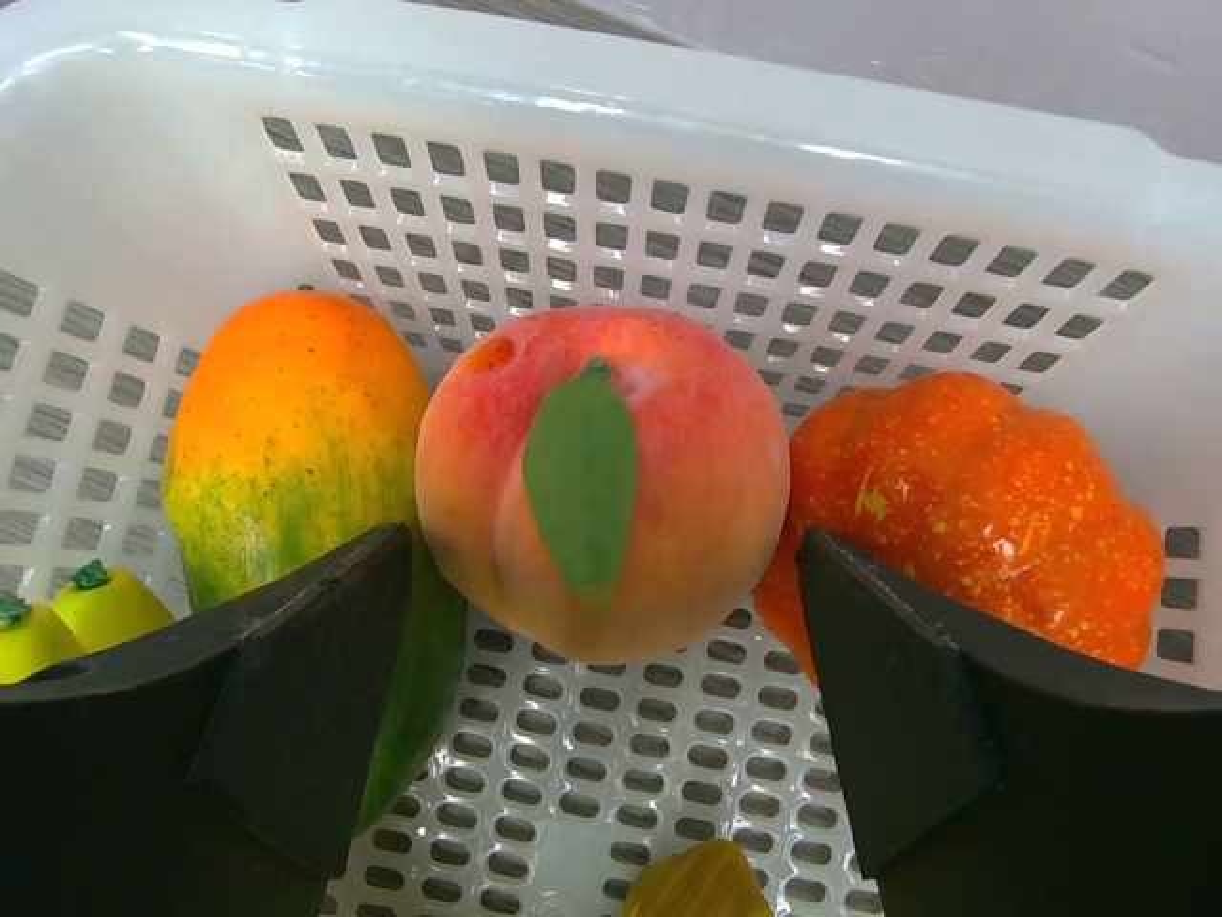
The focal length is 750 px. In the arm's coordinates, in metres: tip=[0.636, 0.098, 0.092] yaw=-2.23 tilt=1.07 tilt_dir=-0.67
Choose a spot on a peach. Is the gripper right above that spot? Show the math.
Peach: at (707, 415)
Where the gripper would land: (599, 547)
Offset right in the picture ≈ 0.017 m
Offset up in the picture ≈ 0.020 m
Picture right, in the arm's axes = (cos(yaw), sin(yaw)) = (cos(-2.23), sin(-2.23)) = (-0.612, -0.790)
Picture up, in the arm's axes = (-sin(yaw), cos(yaw)) = (0.790, -0.612)
Move = offset right · picture right + offset up · picture up = 0.017 · (-0.612, -0.790) + 0.020 · (0.790, -0.612) = (0.005, -0.026) m
New position = tip + move = (0.636, 0.098) + (0.005, -0.026) = (0.641, 0.072) m
Length of the move = √(0.005² + (-0.026)²) = 0.026 m
Lined up (within 0.02 m)? 0.026 ≥ 0.02, so no
